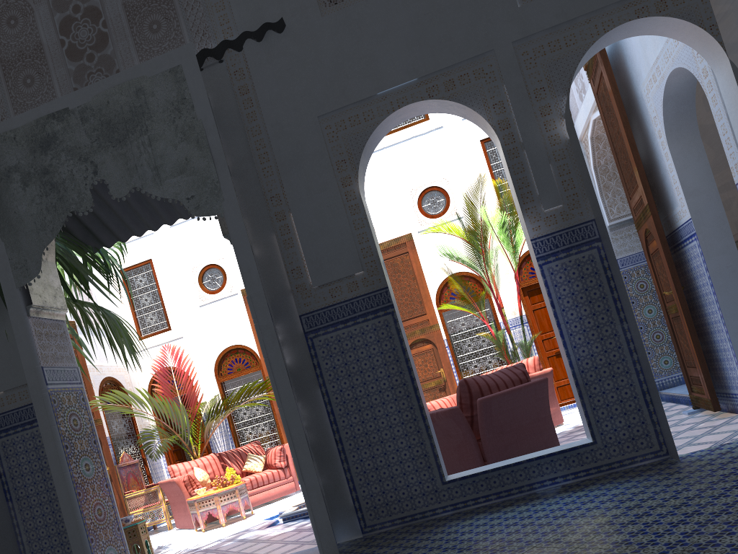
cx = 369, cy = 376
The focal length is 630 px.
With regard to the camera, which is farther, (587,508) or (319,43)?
(319,43)

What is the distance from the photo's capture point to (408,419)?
9.76ft

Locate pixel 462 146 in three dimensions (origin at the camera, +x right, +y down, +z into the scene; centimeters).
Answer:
(111, -274, 749)

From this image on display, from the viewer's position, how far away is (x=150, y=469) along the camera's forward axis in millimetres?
7915

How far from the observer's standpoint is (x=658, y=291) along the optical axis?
4370 millimetres

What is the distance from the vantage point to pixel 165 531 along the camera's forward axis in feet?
22.9

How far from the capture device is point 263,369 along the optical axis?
7.82 metres

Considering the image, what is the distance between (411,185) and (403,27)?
4.70m

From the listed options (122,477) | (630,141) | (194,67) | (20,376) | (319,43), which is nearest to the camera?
(194,67)

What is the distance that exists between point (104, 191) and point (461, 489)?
2649mm

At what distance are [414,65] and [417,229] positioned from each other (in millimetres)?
4656

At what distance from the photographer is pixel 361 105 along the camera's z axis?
3008mm

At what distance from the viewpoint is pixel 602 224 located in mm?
2729

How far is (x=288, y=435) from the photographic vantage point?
2778 millimetres

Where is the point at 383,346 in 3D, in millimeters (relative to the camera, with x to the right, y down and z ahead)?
(67, -143, 2994)

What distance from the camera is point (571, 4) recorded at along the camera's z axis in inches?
111

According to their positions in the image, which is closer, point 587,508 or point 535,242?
point 587,508

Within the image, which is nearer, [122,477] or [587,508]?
[587,508]

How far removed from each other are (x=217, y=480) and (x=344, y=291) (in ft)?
12.2

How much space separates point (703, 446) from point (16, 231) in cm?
356

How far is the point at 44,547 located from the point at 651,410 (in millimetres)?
3092

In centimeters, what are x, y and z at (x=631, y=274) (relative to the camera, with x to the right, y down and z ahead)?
(228, -89, 549)

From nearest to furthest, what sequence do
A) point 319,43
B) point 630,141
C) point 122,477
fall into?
point 319,43 < point 630,141 < point 122,477
